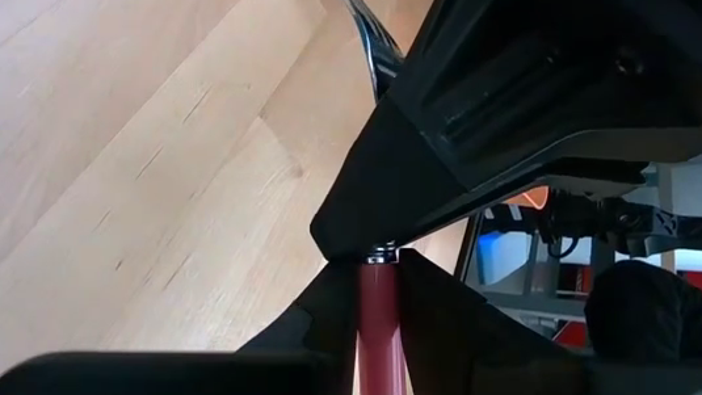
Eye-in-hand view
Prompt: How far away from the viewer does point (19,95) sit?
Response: 144 millimeters.

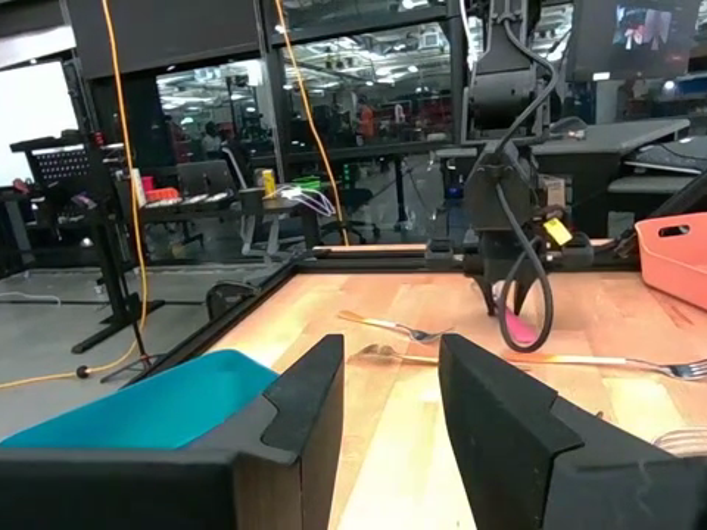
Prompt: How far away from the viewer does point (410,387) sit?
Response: 453 millimeters.

